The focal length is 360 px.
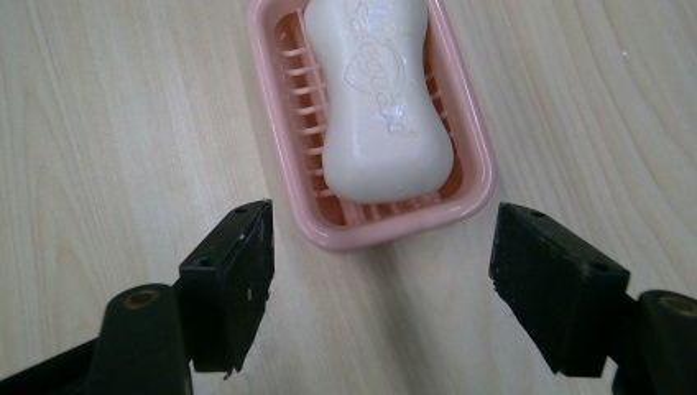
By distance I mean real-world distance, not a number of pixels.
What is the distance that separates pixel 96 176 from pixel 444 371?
19.5cm

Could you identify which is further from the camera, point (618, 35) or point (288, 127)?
point (618, 35)

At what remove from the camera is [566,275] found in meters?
0.07

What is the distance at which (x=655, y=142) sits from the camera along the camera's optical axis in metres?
0.18

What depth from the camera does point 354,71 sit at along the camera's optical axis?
13.3 centimetres

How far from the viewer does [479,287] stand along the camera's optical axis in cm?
17.0

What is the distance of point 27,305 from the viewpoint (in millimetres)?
171

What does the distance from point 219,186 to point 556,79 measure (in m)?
0.18

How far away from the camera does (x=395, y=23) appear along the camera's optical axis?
13.4 cm

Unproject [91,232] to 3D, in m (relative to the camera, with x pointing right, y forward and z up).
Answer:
(-0.126, 0.175, -0.018)

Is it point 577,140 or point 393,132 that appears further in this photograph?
point 577,140

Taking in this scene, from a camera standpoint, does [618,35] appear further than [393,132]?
Yes

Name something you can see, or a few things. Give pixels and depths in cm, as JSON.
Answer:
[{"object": "white waisted soap bar", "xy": [382, 99], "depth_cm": 13.1}, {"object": "pink slotted plastic dish", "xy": [472, 193], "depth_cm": 14.3}]

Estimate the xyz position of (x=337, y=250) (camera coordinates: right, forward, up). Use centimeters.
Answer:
(-0.4, 14.2, -2.1)

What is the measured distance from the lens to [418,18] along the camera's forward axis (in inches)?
5.47

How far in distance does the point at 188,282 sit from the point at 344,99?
9.0cm

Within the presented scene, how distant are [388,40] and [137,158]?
13.5 cm

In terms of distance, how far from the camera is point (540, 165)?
17.7 centimetres
